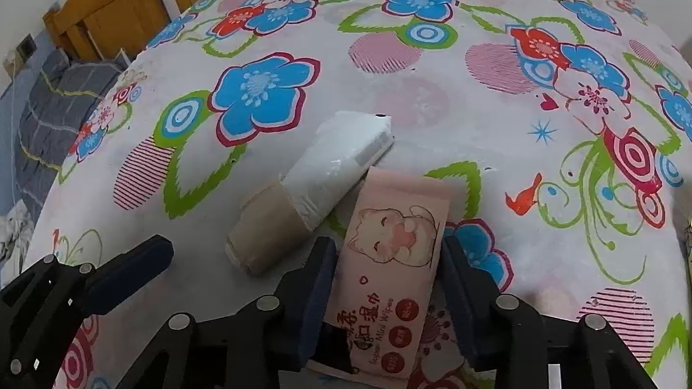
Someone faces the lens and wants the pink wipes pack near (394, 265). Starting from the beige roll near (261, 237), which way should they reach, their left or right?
left
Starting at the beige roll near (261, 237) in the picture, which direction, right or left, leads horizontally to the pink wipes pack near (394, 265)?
right
